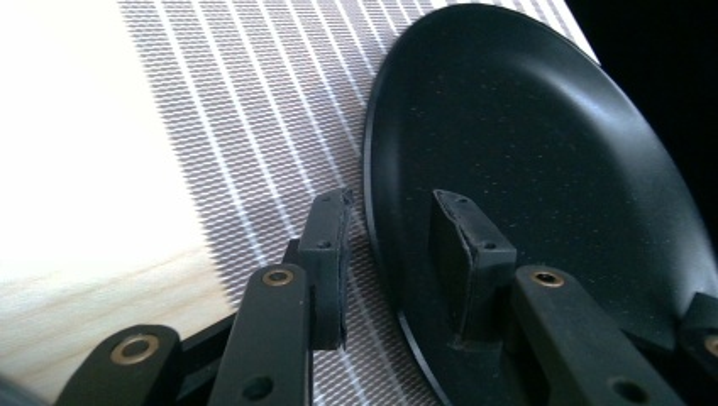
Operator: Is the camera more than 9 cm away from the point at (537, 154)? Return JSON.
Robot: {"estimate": true}
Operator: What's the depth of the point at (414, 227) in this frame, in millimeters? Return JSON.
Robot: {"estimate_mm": 127}
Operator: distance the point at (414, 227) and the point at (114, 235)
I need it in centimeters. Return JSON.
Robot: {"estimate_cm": 9.0}
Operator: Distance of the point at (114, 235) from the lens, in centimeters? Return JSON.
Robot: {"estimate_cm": 10.0}
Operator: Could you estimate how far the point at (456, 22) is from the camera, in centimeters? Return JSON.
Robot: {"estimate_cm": 16.7}
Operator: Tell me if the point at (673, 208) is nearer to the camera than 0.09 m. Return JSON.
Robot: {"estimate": false}
